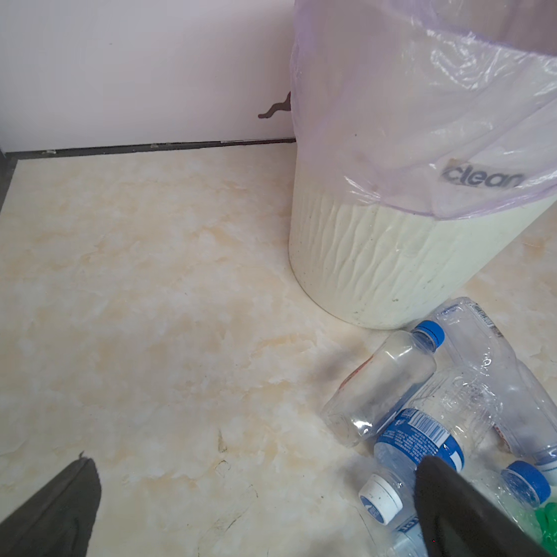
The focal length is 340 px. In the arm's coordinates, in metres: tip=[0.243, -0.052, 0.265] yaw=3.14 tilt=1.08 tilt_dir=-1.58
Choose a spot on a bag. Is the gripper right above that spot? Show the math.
Bag: at (547, 104)
Spot straight below the gripper: (245, 521)
Offset right in the image: about 0.152 m
Offset up in the image: about 0.155 m
Image right, in the arm's axes = (cos(yaw), sin(yaw)) = (cos(3.14), sin(3.14)) = (-1.000, 0.002)
Image up, in the arm's axes = (-sin(yaw), cos(yaw)) = (-0.002, -1.000)
Move = offset right * image right + offset up * image up = 0.152 * (-1.000, 0.002) + 0.155 * (-0.002, -1.000) = (-0.152, -0.155) m
Target = tip + move = (0.243, -0.052) + (-0.152, -0.155) = (0.091, -0.207) m
Length of the move = sqrt((-0.152)^2 + (-0.155)^2) = 0.217 m
Lined up (within 0.02 m)? 0.217 >= 0.02, so no
